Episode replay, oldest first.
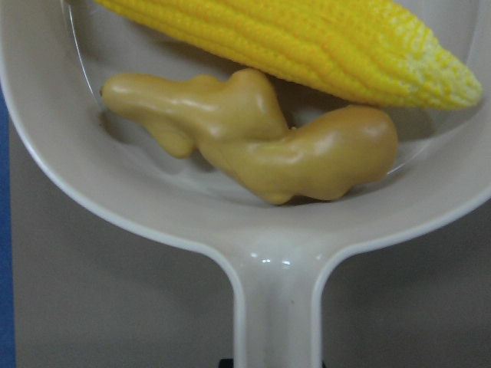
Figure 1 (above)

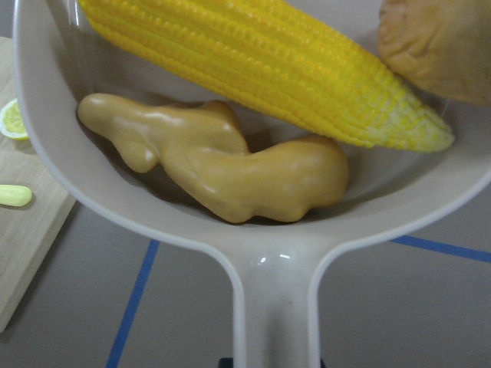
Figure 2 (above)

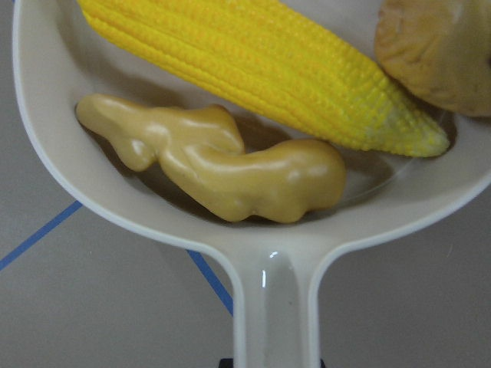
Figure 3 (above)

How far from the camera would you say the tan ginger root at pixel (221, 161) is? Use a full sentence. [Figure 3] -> The tan ginger root at pixel (221, 161) is at a depth of 0.165 meters.
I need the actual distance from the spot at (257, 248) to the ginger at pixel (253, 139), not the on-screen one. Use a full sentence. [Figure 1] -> The actual distance between the spot at (257, 248) and the ginger at pixel (253, 139) is close to 0.045 meters.
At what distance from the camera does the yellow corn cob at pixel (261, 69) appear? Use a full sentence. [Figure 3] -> The depth of the yellow corn cob at pixel (261, 69) is 0.158 meters.
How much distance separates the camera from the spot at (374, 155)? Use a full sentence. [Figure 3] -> The distance from the camera to the spot at (374, 155) is 0.182 meters.
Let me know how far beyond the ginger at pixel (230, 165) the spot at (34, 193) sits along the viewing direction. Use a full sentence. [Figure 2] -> The distance from the camera to the spot at (34, 193) exceeds that to the ginger at pixel (230, 165) by 0.207 meters.
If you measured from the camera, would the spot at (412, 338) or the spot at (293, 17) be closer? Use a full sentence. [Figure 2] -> Of the spot at (412, 338) and the spot at (293, 17), the one in front from the camera's view is the spot at (293, 17).
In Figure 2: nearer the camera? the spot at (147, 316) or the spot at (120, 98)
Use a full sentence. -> Out of the spot at (147, 316) and the spot at (120, 98), closest to the camera is the spot at (120, 98).
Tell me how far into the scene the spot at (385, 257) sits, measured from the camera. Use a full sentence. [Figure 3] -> The depth of the spot at (385, 257) is 0.343 meters.
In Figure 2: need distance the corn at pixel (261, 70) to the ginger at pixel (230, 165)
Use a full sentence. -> The estimated distance from the ginger at pixel (230, 165) to the corn at pixel (261, 70) is 0.044 meters.
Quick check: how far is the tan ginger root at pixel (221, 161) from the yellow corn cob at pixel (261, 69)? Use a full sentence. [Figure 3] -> From the tan ginger root at pixel (221, 161) to the yellow corn cob at pixel (261, 69) it is 0.045 meters.
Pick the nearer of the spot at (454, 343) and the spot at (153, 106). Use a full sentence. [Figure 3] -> When the spot at (454, 343) and the spot at (153, 106) are compared by distance to the camera, the closer is the spot at (153, 106).
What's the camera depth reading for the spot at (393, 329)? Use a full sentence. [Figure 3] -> From where the picture was taken, the spot at (393, 329) is about 0.330 meters away.
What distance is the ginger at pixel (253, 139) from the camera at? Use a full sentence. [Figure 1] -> The camera's distance to the ginger at pixel (253, 139) comes out to 0.148 meters.
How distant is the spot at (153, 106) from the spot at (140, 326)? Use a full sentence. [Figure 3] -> From the spot at (140, 326) to the spot at (153, 106) it is 0.261 meters.
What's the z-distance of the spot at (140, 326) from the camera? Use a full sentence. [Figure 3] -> Measured from the camera, the spot at (140, 326) is 0.367 meters away.
